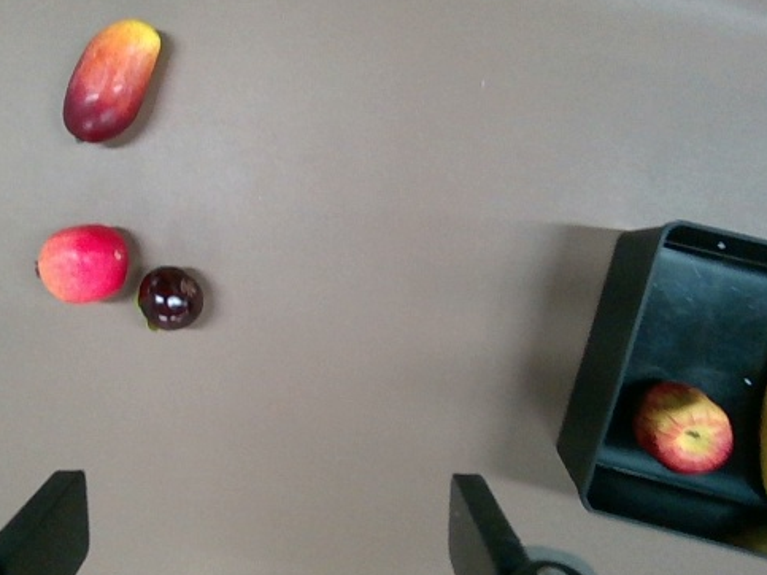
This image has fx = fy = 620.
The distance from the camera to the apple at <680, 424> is 20in.
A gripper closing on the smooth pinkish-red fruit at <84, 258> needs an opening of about 3in.
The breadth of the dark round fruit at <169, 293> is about 2in.
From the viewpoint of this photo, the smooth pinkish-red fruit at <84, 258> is 21in away.
